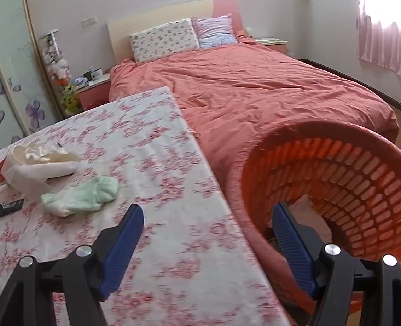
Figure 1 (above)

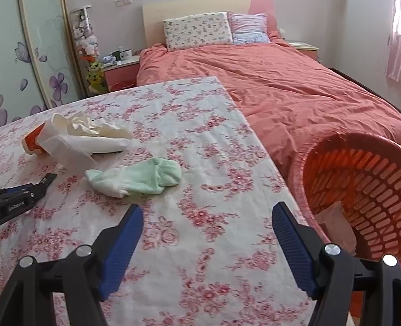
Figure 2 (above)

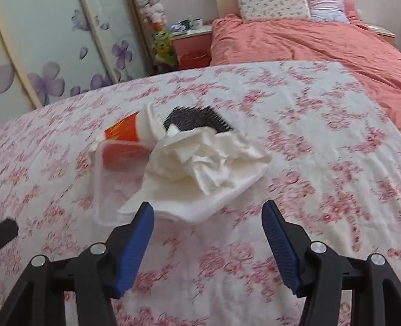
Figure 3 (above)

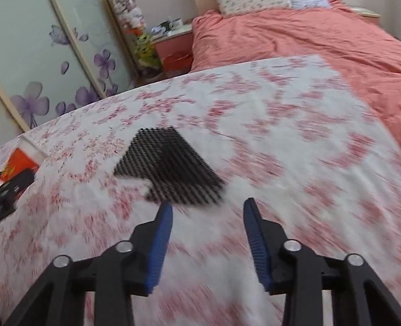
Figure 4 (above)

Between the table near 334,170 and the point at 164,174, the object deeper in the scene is the point at 164,174.
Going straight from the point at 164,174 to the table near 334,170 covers 163 mm.
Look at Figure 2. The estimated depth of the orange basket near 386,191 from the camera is 297 mm.
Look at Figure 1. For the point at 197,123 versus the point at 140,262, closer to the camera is the point at 140,262.
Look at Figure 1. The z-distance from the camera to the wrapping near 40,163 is 251 mm.
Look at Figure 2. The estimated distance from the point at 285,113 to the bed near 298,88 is 383 mm.
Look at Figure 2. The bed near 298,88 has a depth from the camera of 1052 mm.
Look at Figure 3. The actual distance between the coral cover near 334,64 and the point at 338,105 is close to 153 mm.
